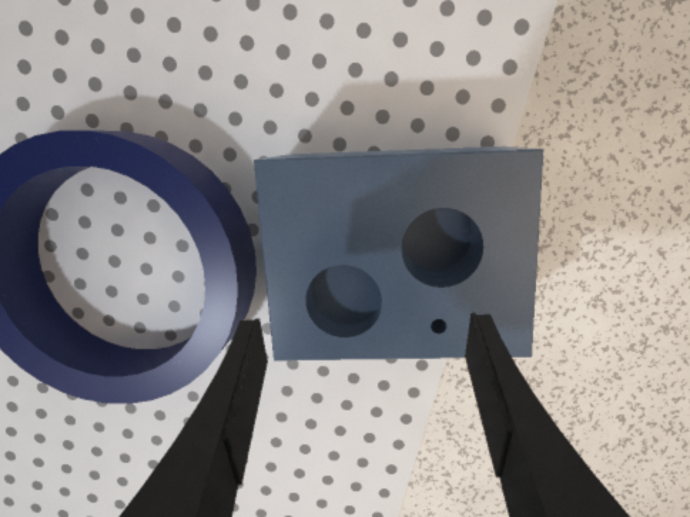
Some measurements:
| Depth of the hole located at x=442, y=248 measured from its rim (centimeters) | 2.0 |
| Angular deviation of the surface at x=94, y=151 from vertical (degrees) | 90 |
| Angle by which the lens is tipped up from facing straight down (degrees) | 15 |
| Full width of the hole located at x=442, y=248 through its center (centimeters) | 2.3 |
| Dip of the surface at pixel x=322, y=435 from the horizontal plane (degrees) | 0 |
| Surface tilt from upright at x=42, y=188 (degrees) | 0 |
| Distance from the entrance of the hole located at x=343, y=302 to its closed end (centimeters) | 1.0 |
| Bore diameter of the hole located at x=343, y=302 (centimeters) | 2.3 |
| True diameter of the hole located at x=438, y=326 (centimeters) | 0.5 |
